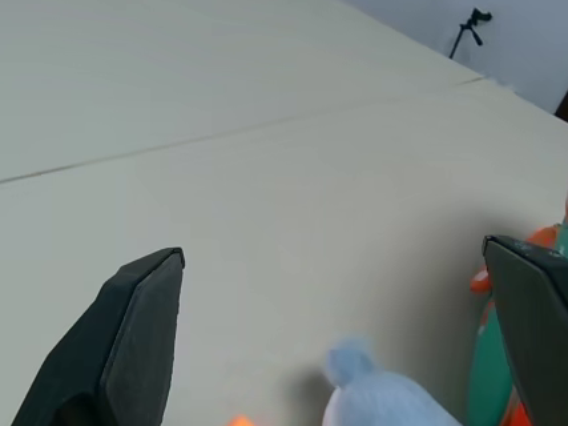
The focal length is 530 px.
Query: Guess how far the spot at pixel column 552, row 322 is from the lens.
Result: 3.5 in.
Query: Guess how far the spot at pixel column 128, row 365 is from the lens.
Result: 3.4 in.
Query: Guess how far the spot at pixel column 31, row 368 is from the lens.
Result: 10.4 in.
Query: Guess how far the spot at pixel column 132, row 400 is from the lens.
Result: 3.4 in.
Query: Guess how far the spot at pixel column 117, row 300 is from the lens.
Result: 3.7 in.
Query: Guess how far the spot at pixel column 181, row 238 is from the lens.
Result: 14.5 in.
